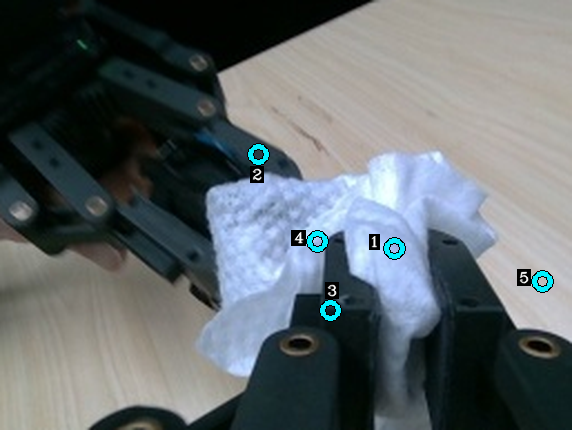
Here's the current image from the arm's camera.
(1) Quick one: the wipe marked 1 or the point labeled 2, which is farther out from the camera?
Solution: the point labeled 2
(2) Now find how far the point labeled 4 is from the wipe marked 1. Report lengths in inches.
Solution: ~0.7 inches
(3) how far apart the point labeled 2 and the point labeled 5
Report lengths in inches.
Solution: ~6.2 inches
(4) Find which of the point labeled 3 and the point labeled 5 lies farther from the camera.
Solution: the point labeled 5
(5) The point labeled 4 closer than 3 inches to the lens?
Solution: no
